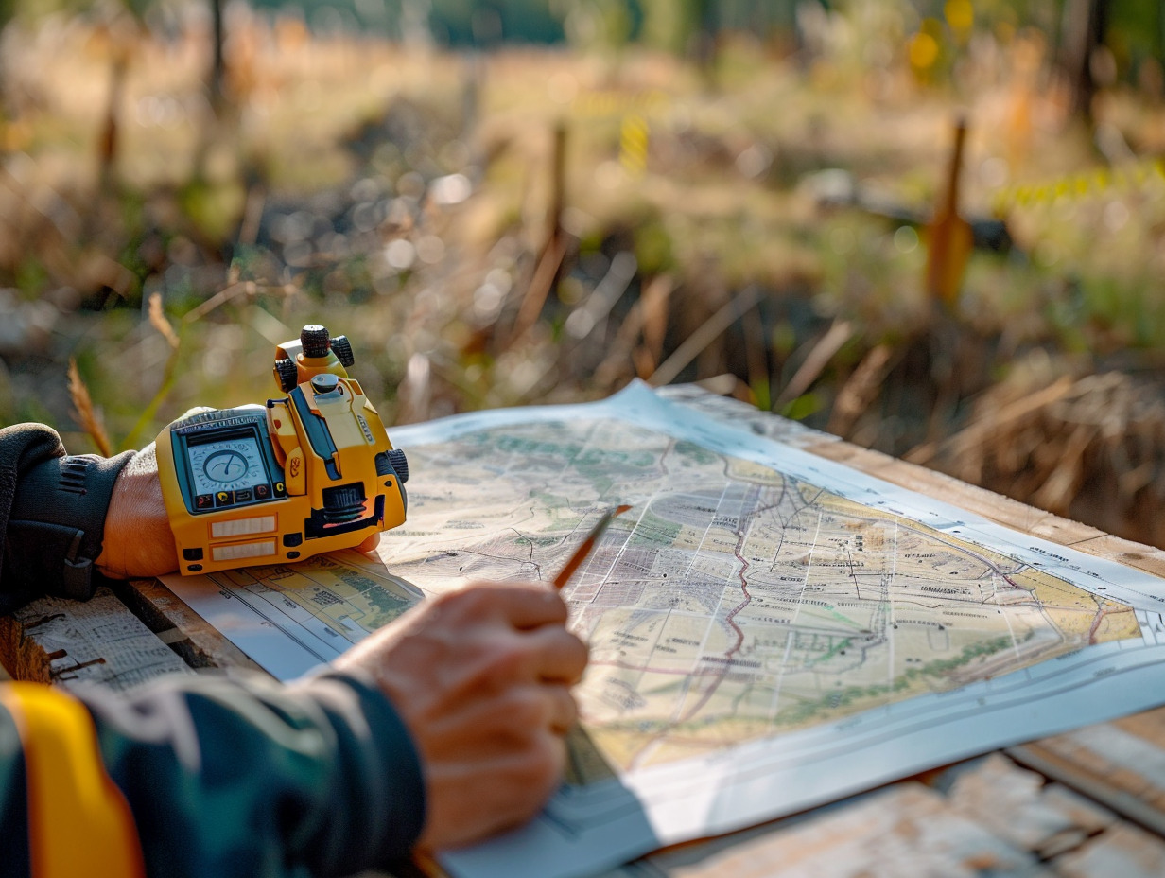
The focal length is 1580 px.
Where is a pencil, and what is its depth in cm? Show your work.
Pixel: (586, 546)
Endpoints: (555, 587), (618, 506)
Size in the image = sqrt((618 - 555)**2 + (587 - 506)**2) = 103 px
Actual size ~ 5.8 cm
Distance = focal length * actual size / size in the image = 1580 * 5.8 / 103 = 89.0 cm
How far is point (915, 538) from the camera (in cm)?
111.8
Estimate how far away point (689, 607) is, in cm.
99.1
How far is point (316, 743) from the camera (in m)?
0.750
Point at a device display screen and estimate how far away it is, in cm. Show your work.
Pixel: (226, 465)
Endpoints: (190, 467), (262, 462)
Size in the image = sqrt((262 - 190)**2 + (467 - 462)**2) = 72 px
Actual size ~ 4.7 cm
Distance = focal length * actual size / size in the image = 1580 * 4.7 / 72 = 103.1 cm
